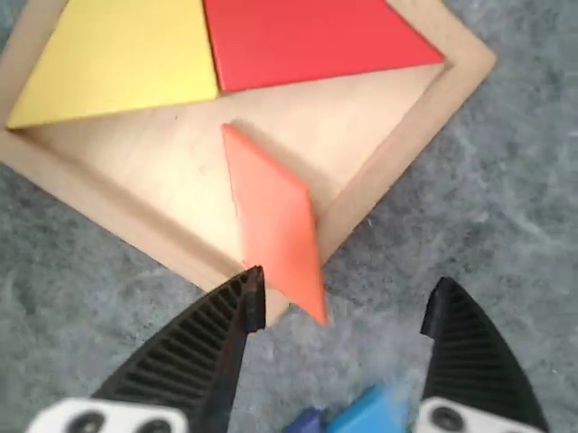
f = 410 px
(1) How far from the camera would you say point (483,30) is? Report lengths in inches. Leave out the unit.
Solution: 5.2
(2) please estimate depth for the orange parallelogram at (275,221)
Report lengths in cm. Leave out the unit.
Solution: 13.8
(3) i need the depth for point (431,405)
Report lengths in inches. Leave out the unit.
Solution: 2.9
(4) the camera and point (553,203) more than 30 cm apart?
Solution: no
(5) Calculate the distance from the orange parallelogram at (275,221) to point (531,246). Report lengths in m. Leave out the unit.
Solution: 0.098
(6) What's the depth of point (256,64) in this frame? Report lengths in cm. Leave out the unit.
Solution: 12.6
